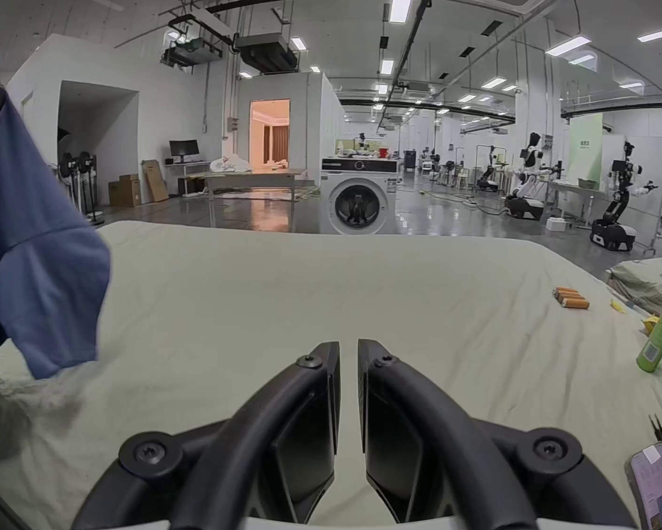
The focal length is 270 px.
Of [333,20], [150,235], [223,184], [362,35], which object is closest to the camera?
[150,235]

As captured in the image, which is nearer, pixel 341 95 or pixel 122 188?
pixel 122 188

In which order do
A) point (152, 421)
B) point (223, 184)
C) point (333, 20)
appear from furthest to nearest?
point (333, 20) > point (223, 184) > point (152, 421)

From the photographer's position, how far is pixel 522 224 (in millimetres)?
3516

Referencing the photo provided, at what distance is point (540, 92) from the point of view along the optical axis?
431.0 cm

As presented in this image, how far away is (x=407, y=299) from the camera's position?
0.558 meters

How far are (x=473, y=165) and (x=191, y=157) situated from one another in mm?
7712

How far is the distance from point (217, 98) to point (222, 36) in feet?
5.361

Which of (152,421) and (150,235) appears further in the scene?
(150,235)

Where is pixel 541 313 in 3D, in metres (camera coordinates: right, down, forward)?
(0.448, 0.122, 0.456)

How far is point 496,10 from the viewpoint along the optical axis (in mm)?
3704

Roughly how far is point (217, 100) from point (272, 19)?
3.202 m

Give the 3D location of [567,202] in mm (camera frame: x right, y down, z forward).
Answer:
(5049, -1157, 4102)

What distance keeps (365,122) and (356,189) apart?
243.76 inches

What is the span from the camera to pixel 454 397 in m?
0.309

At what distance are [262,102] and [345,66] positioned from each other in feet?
10.864

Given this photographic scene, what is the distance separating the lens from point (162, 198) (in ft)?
16.076

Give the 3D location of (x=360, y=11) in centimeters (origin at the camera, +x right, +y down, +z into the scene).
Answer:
(65.8, -695.0, 509.2)

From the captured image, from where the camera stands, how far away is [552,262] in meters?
0.707

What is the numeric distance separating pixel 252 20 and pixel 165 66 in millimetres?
3159

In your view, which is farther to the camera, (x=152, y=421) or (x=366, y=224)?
(x=366, y=224)

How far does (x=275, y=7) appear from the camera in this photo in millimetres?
4881

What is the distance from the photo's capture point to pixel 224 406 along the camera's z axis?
308mm
